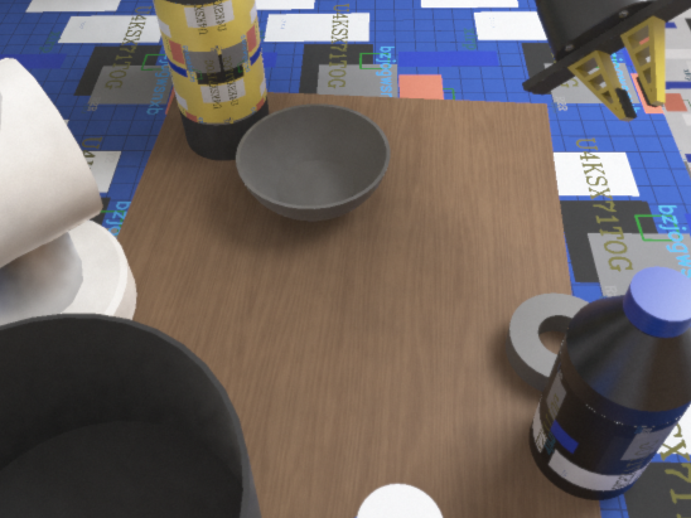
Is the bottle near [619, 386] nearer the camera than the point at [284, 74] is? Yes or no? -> Yes.
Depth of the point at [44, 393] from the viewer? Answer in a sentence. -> Measured from the camera, the point at [44, 393] is 0.420 m away.
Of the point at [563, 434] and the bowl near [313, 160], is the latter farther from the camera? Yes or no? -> Yes.
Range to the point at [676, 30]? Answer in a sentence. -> From where the picture was taken, the point at [676, 30] is about 2.186 m away.
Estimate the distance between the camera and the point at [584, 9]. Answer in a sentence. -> The point at [584, 9] is at a depth of 0.404 m.
